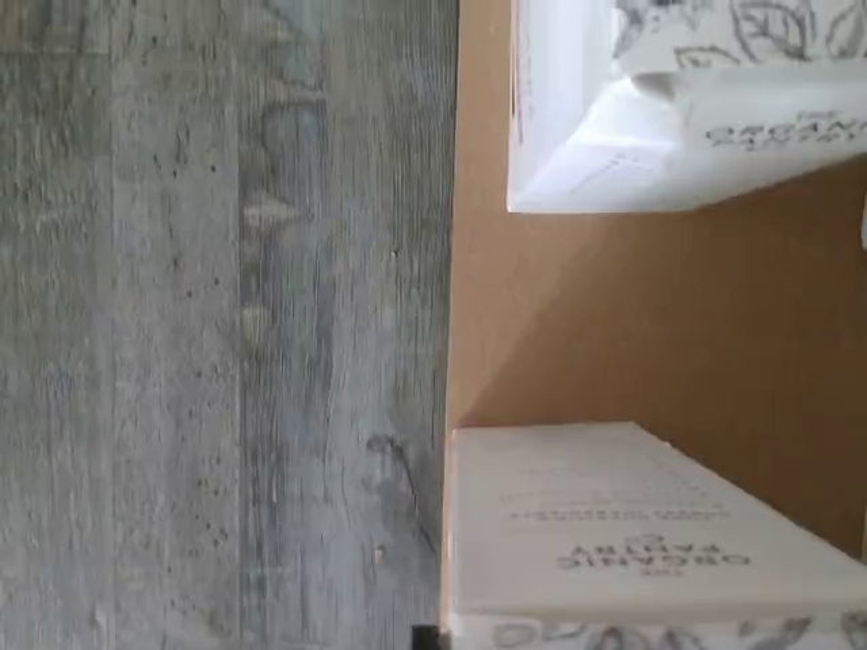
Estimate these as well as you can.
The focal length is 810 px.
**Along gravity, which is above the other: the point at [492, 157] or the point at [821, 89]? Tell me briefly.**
It's the point at [821, 89].

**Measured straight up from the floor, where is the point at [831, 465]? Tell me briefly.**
Its height is 0.081 m.

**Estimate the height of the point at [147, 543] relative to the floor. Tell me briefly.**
It's 0.000 m up.

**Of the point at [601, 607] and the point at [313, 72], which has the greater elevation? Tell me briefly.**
The point at [601, 607] is higher.

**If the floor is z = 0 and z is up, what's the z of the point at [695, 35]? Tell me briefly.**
Its height is 0.257 m.

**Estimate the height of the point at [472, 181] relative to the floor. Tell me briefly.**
It's 0.071 m up.

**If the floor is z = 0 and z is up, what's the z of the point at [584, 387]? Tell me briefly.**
Its height is 0.075 m.

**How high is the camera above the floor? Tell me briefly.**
The camera is at 0.366 m.

